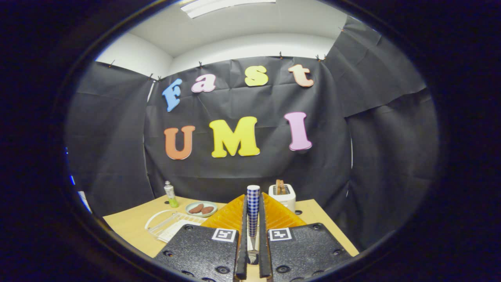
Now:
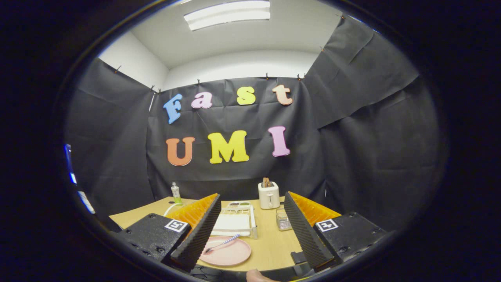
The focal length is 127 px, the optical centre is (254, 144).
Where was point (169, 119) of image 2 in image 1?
[168, 107]
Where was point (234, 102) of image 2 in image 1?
[241, 83]
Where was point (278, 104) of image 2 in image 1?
[296, 85]
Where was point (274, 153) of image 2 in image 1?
[291, 146]
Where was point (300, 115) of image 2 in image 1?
[323, 100]
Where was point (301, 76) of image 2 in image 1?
[321, 57]
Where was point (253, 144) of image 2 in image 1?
[266, 134]
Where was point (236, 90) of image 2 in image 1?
[245, 70]
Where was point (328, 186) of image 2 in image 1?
[352, 189]
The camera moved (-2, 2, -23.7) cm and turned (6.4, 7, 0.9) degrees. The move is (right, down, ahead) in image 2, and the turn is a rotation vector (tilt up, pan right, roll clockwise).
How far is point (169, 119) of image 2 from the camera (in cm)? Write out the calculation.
Match in image 1: (168, 107)
Lens distortion: too large to triangulate
Estimated depth ~ 108.8 cm
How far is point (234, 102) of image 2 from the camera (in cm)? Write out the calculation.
Match in image 1: (241, 83)
Lens distortion: too large to triangulate
Estimated depth ~ 118.4 cm
